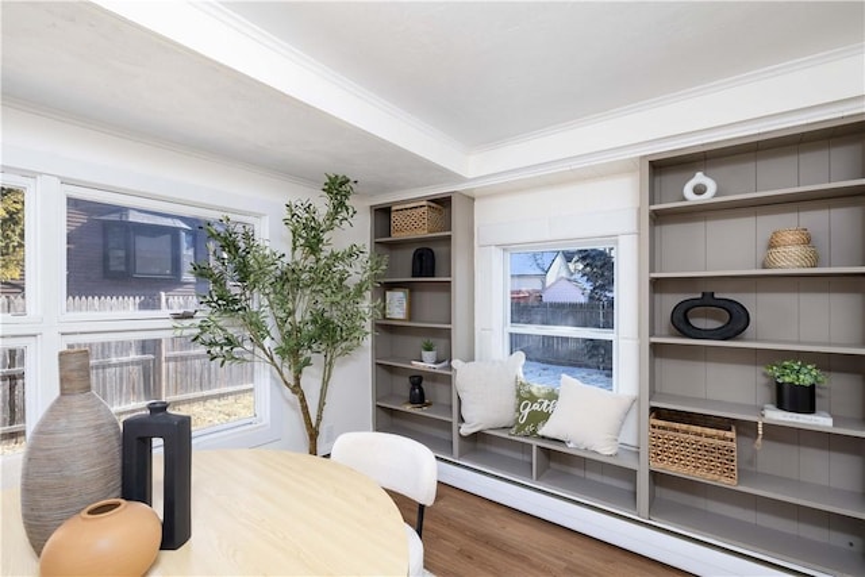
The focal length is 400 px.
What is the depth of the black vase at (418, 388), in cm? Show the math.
Endpoints: (417, 374), (417, 406)
Actual size ≈ 24.7 cm
Size in the image = 406 - 374 = 32 px
Distance from the camera = focal length * actual size / size in the image = 400 * 24.7 / 32 = 308.8 cm
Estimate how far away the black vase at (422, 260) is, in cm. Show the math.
Endpoints: (423, 247), (423, 277)
Actual size ≈ 24.4 cm
Size in the image = 277 - 247 = 30 px
Distance from the camera = focal length * actual size / size in the image = 400 * 24.4 / 30 = 325.3 cm
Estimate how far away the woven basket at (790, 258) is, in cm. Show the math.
Endpoints: (763, 258), (817, 256)
Actual size ≈ 24.9 cm
Size in the image = sqrt((817 - 763)^2 + (258 - 256)^2) = 54 px
Distance from the camera = focal length * actual size / size in the image = 400 * 24.9 / 54 = 184.4 cm
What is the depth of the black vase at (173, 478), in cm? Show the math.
Endpoints: (162, 401), (162, 549)
Actual size ≈ 36.7 cm
Size in the image = 549 - 401 = 148 px
Distance from the camera = focal length * actual size / size in the image = 400 * 36.7 / 148 = 99.2 cm
